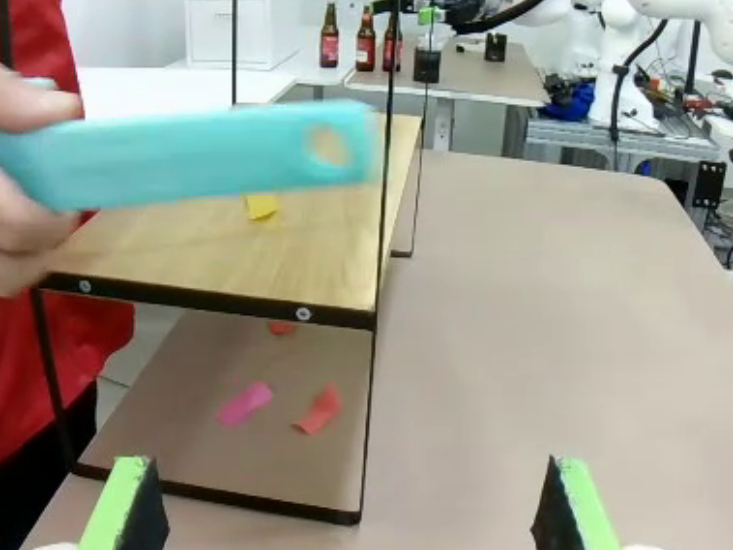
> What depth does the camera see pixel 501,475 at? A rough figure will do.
48 centimeters
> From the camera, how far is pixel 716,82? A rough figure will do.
249 centimeters
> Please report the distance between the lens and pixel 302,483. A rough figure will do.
46 centimeters
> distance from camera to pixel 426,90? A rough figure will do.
203 centimeters
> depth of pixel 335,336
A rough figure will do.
63 centimeters
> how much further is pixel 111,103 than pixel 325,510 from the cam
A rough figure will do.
89 centimeters
